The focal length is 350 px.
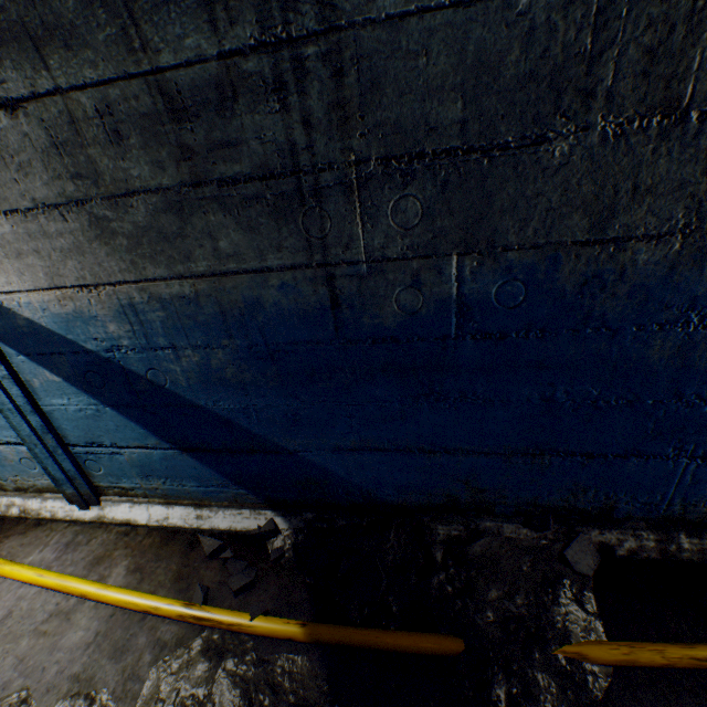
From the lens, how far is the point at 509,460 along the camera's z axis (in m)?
1.71

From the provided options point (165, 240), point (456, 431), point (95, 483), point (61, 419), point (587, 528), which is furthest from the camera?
point (95, 483)

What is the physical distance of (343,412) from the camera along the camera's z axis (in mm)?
1723

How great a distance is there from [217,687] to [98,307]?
1726 millimetres

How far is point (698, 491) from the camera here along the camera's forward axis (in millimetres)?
1631

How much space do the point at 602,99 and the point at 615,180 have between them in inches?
9.1

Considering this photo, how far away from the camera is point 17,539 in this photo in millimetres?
2381

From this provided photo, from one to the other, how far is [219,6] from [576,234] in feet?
4.23

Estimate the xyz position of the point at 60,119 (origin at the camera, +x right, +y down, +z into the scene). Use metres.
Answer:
(-1.04, -0.82, 1.25)

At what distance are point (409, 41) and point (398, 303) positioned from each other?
2.61ft

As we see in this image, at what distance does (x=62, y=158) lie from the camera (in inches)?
52.0

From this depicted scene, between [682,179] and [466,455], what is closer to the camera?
[682,179]

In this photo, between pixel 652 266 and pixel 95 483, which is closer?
pixel 652 266

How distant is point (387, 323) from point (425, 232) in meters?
0.38

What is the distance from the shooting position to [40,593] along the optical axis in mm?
2027

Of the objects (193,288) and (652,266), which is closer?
(652,266)

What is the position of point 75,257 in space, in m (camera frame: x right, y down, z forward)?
(-1.20, -0.41, 1.53)

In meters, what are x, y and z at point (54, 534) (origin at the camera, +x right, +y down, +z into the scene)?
(-2.01, 1.22, 2.38)

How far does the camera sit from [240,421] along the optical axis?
186 centimetres

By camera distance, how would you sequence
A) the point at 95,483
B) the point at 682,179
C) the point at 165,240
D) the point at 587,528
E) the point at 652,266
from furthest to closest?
the point at 95,483 → the point at 587,528 → the point at 165,240 → the point at 652,266 → the point at 682,179

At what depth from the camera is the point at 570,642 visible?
1.48 m

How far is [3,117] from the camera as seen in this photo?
1.27 meters

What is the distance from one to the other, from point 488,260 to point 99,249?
1.57 m
